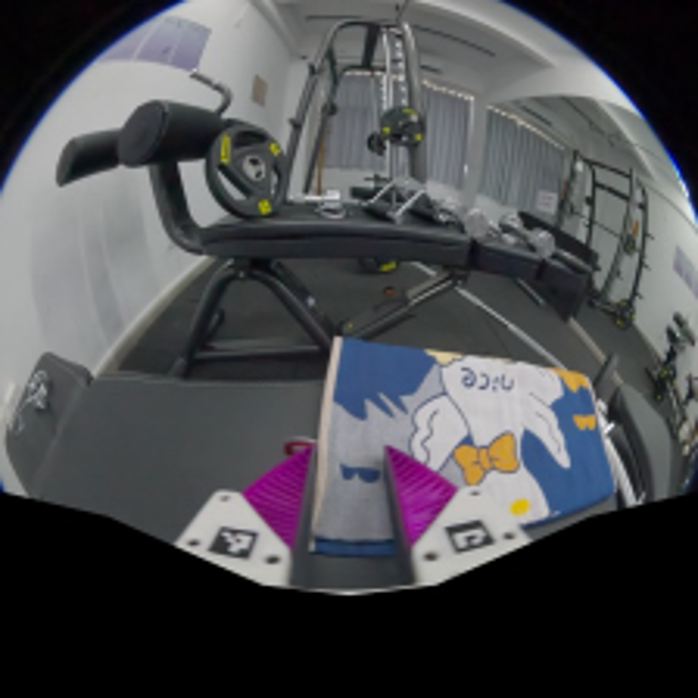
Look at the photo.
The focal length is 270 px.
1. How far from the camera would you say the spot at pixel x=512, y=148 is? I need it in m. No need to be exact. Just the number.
3.16
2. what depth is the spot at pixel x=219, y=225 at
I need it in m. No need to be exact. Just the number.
0.52
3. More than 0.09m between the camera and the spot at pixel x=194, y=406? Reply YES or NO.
YES
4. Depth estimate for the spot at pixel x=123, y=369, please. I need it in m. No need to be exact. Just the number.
0.89
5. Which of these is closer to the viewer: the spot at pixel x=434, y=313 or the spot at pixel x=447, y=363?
spot at pixel x=447, y=363
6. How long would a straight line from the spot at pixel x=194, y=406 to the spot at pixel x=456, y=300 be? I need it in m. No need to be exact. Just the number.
1.72
